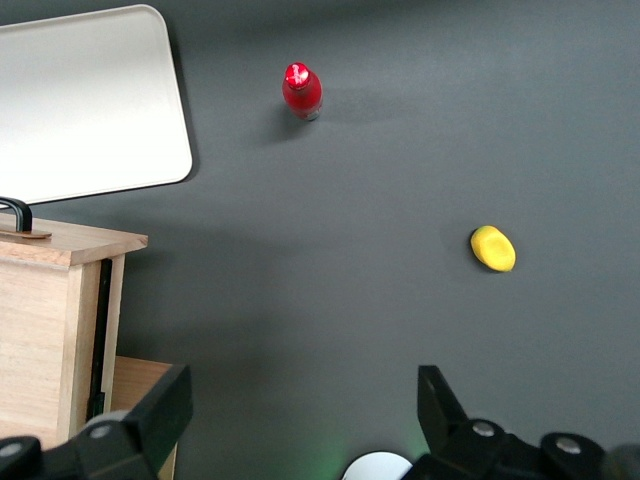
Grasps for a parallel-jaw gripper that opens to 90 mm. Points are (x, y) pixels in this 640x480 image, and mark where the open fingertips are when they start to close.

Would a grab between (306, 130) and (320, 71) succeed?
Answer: No

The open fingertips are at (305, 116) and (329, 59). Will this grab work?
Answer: No

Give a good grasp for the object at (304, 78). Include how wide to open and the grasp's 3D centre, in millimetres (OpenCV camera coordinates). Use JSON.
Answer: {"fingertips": [[274, 82], [328, 84]], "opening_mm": 65, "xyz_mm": [-28, -189, 462]}

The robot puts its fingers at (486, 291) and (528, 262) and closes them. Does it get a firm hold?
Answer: No

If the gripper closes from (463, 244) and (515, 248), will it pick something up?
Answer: Yes

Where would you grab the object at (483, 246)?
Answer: [[481, 267], [497, 223]]

